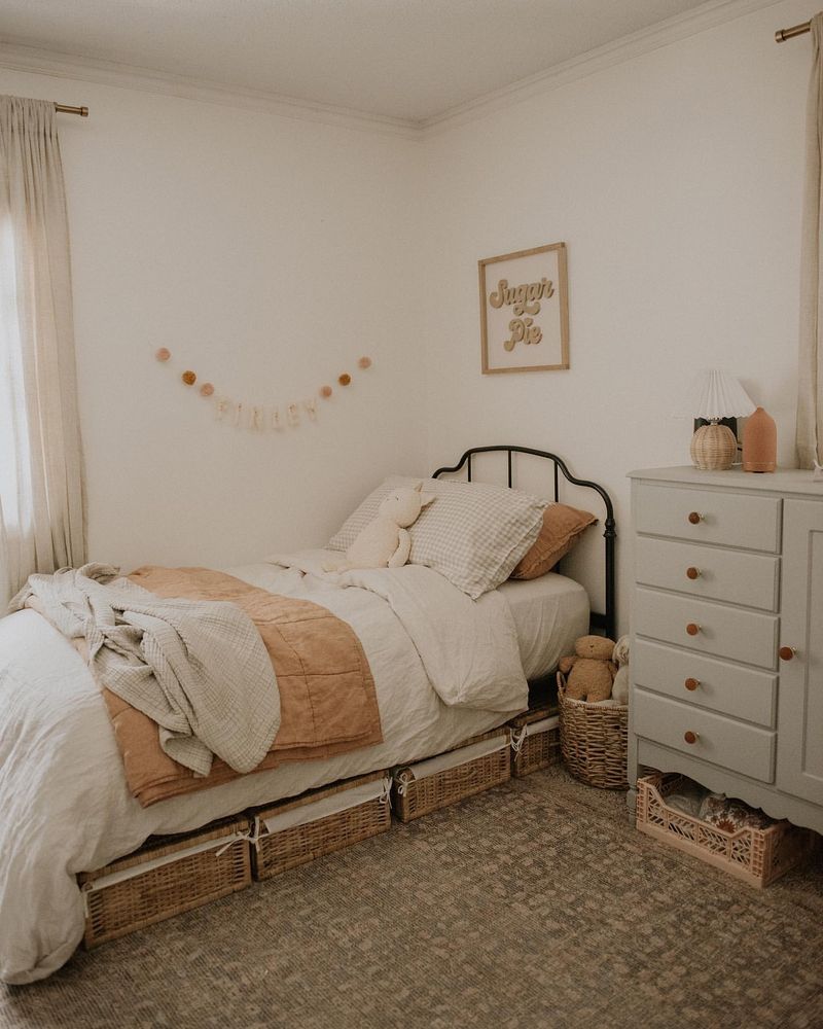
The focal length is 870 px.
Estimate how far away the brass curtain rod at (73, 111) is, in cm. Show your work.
Opposite edges: (54, 108), (88, 112)
Actual size ≈ 12.5 cm
Apparent size = √((88 - 54)² + (112 - 108)²) = 34 px
Depth = focal length × actual size / apparent size = 870 × 12.5 / 34 = 319.9 cm
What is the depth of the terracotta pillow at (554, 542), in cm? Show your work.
Opposite edges: (577, 508), (512, 578)
Actual size ≈ 36.9 cm
Apparent size = √((577 - 512)² + (578 - 508)²) = 96 px
Depth = focal length × actual size / apparent size = 870 × 36.9 / 96 = 334.4 cm
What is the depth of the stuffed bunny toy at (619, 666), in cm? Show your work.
Opposite edges: (621, 637), (620, 705)
Actual size ≈ 23.7 cm
Apparent size = √((621 - 620)² + (705 - 637)²) = 68 px
Depth = focal length × actual size / apparent size = 870 × 23.7 / 68 = 303.2 cm
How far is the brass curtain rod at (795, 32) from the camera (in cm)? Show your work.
Opposite edges: (774, 38), (811, 28)
Actual size ≈ 11.3 cm
Apparent size = √((811 - 774)² + (38 - 28)²) = 38 px
Depth = focal length × actual size / apparent size = 870 × 11.3 / 38 = 258.7 cm
